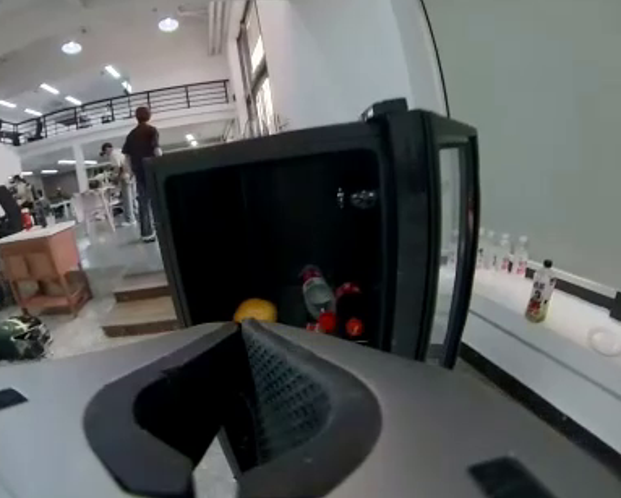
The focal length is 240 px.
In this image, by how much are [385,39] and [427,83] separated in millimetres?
349

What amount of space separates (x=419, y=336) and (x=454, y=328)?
41.2 centimetres

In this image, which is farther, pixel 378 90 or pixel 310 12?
pixel 310 12

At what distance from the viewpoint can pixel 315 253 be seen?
0.689 m

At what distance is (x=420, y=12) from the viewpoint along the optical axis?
1002 millimetres

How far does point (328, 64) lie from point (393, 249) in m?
1.977

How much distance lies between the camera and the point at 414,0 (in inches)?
38.33

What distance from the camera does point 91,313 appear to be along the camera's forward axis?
1654 millimetres

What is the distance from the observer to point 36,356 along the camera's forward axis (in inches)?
40.25

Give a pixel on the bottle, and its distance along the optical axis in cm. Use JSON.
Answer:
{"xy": [316, 296], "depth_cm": 59.0}

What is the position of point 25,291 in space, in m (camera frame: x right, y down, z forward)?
(-2.628, 0.587, 1.381)

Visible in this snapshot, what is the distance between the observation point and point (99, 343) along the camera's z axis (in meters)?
1.383

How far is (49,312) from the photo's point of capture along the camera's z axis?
4.833ft

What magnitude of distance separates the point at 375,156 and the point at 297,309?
0.464 m

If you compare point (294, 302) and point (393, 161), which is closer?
point (393, 161)

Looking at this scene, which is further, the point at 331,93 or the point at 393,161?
the point at 331,93

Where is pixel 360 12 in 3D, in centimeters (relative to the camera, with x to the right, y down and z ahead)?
(42.5, -143.9, 115.8)

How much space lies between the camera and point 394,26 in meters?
1.019
